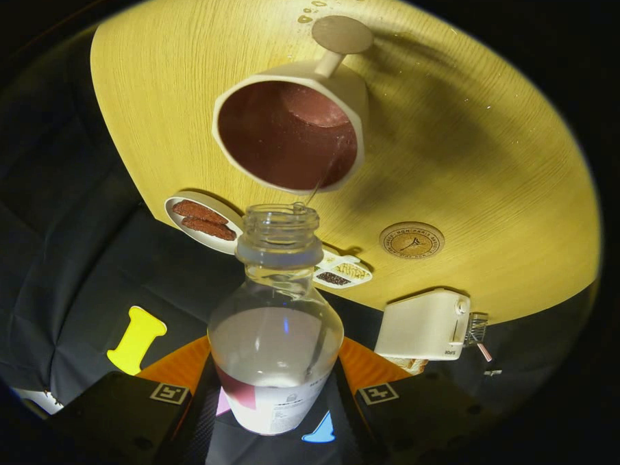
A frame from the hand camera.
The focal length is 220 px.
Point to a small snack tray.
(342, 272)
is the round coaster nearer to camera compared to point (374, 119)
Reply YES or NO.
NO.
Can you tell me which is farther away, the toaster or point (367, 168)?
The toaster.
Guess how far the cup is from the lens. Give it in cm. Don't use digits.
Sixteen centimetres.
